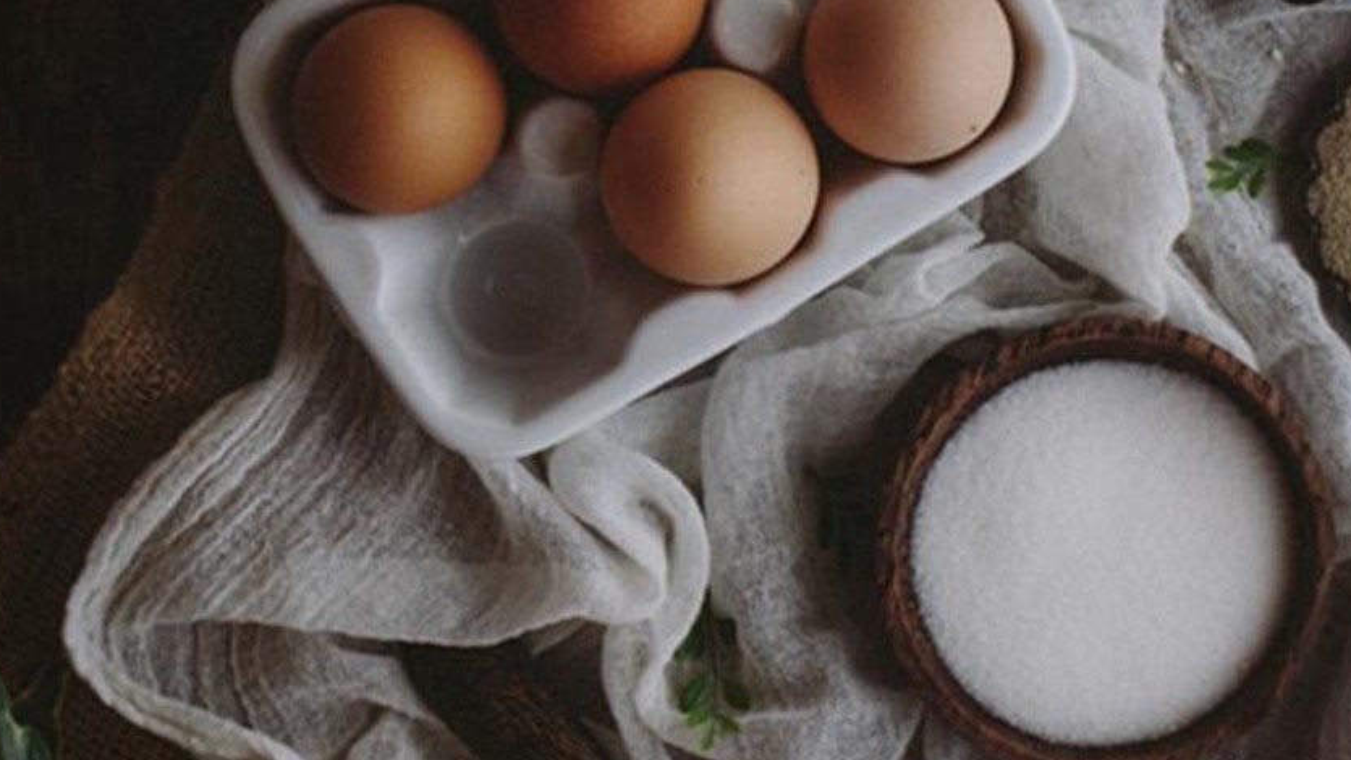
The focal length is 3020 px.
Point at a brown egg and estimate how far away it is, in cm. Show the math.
Pixel: (709, 177)
Opposite edges: (605, 136), (811, 215)
Size in the image = sqrt((811 - 605)^2 + (215 - 136)^2) = 221 px
Physical size: about 4.3 cm
Distance = focal length * physical size / size in the image = 3020 * 4.3 / 221 = 58.8 cm
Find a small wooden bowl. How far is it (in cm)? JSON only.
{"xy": [1062, 353], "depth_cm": 63.0}
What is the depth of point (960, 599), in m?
0.629
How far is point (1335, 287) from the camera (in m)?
0.646
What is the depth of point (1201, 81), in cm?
64.9
